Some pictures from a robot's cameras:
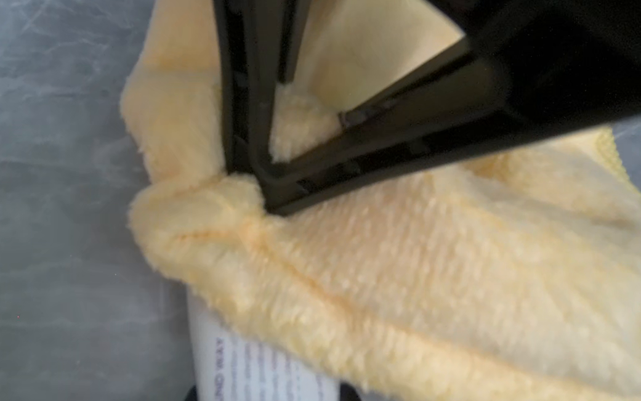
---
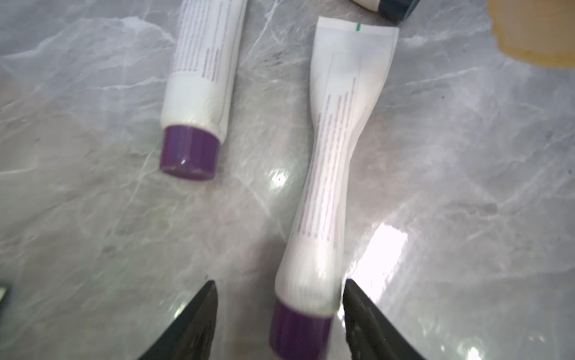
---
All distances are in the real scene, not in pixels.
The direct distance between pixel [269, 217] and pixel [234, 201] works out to 22 mm.
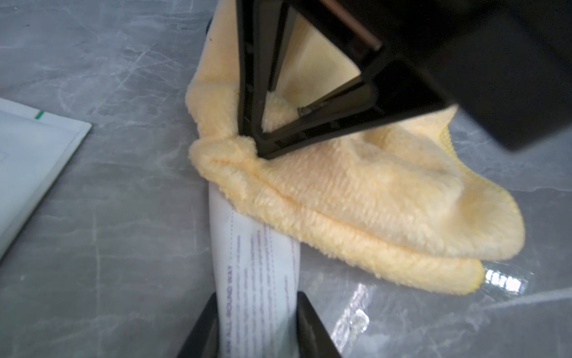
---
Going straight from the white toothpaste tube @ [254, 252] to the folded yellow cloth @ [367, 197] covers 48 mm.
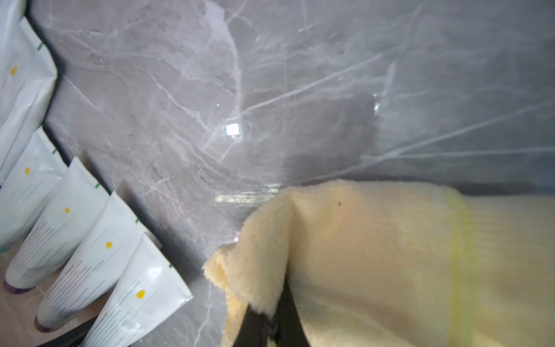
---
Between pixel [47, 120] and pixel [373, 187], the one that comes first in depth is pixel [373, 187].
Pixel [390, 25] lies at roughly 72 mm from the camera.
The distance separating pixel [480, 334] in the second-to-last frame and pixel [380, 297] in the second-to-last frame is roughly 49 mm.
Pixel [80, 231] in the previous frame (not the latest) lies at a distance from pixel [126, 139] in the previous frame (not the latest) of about 44 mm.
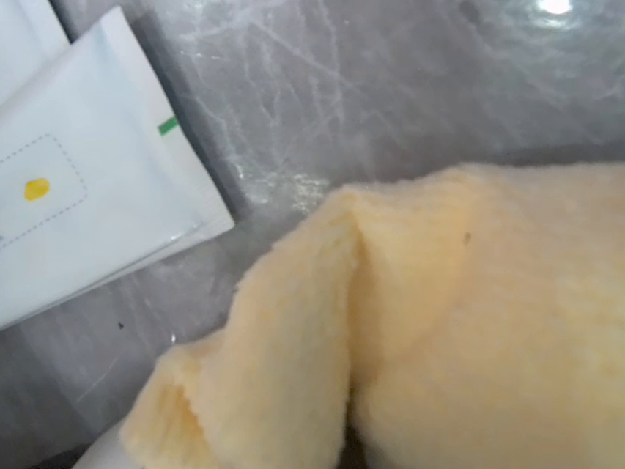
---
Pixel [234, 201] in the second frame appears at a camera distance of 118 mm.
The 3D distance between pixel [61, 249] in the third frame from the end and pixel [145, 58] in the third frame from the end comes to 103 mm.
